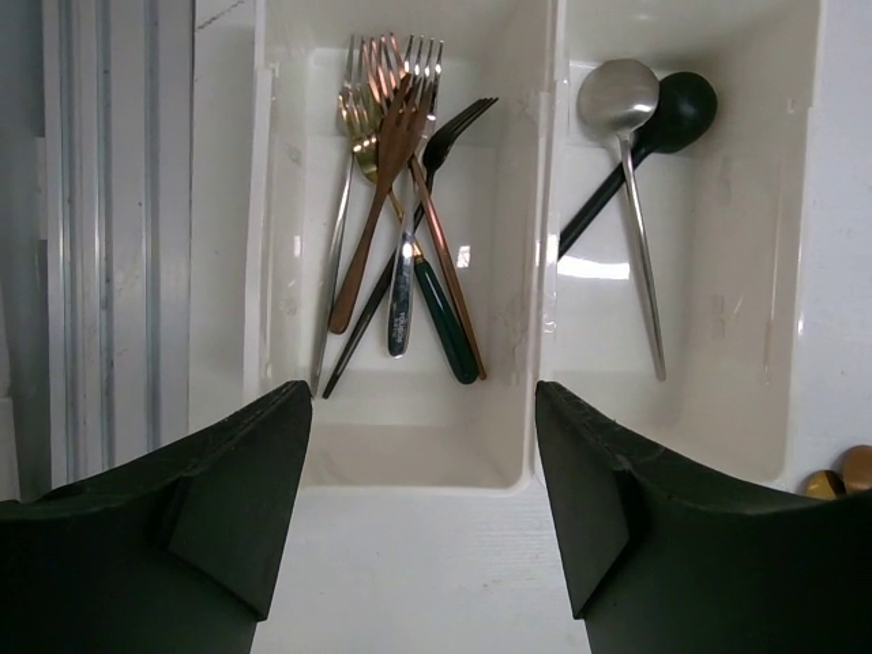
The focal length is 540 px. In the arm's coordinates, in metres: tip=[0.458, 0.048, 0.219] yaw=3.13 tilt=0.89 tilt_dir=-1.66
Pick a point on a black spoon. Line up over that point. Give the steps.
Black spoon: at (686, 112)
Spot straight below the gripper: (403, 360)
Offset right in the picture ≈ 0.176 m
Offset up in the picture ≈ 0.152 m
Picture right, in the arm's axes = (cos(yaw), sin(yaw)) = (cos(3.13), sin(3.13)) = (-1.000, 0.012)
Picture up, in the arm's axes = (-sin(yaw), cos(yaw)) = (-0.012, -1.000)
Move = offset right × picture right + offset up × picture up = 0.176 × (-1.000, 0.012) + 0.152 × (-0.012, -1.000) = (-0.178, -0.150) m
New position = tip + move = (0.458, 0.048) + (-0.178, -0.150) = (0.280, -0.102) m
Distance to move = √((-0.178)² + (-0.150)²) = 0.233 m
Lined up already (within 0.02 m)? 0.233 ≥ 0.02, so no
